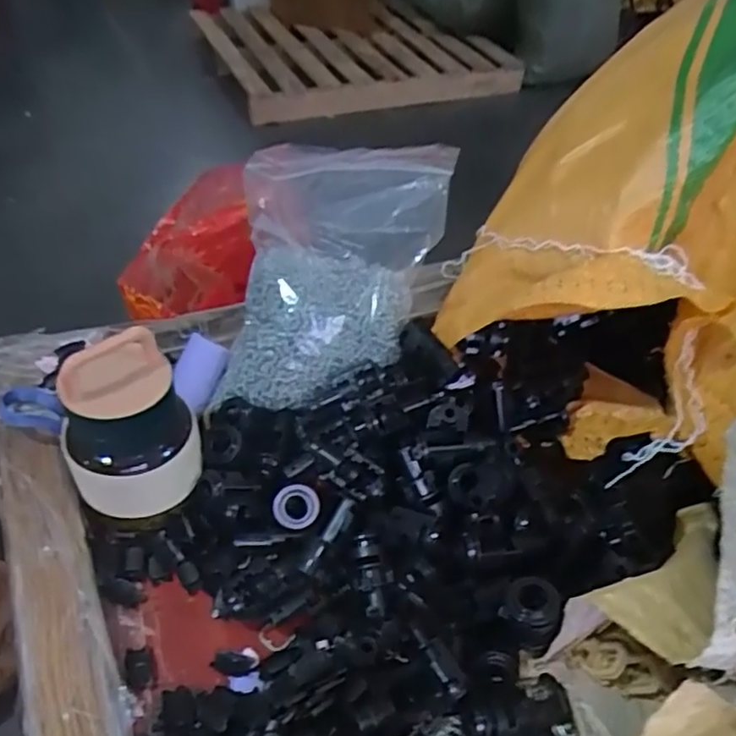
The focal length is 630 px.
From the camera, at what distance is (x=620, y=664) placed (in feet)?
1.123

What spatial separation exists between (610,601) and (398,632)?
120 millimetres

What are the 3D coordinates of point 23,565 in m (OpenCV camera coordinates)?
(-0.205, 0.118, 0.359)

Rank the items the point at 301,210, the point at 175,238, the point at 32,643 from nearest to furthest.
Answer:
the point at 32,643
the point at 301,210
the point at 175,238

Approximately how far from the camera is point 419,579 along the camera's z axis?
0.353 metres

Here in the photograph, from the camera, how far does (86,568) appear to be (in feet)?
1.186

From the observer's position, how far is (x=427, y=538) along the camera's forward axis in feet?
1.138

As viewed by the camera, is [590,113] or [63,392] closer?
[63,392]

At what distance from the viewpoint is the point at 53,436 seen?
429 mm

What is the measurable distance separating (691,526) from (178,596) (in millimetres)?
333

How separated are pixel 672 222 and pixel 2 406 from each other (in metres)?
0.463

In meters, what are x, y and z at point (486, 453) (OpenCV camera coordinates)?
(0.075, 0.055, 0.397)

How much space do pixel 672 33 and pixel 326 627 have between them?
0.455 m

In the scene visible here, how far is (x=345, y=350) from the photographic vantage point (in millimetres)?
432

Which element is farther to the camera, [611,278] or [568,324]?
[568,324]

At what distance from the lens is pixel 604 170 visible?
1.439 feet

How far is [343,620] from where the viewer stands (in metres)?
0.354

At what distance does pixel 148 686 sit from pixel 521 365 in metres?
0.354

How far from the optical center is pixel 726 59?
41.4 centimetres

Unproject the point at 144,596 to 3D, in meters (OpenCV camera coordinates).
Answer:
(-0.136, 0.139, 0.366)

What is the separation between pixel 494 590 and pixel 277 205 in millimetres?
281

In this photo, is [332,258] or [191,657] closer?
[191,657]

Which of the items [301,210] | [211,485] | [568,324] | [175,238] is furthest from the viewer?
[175,238]
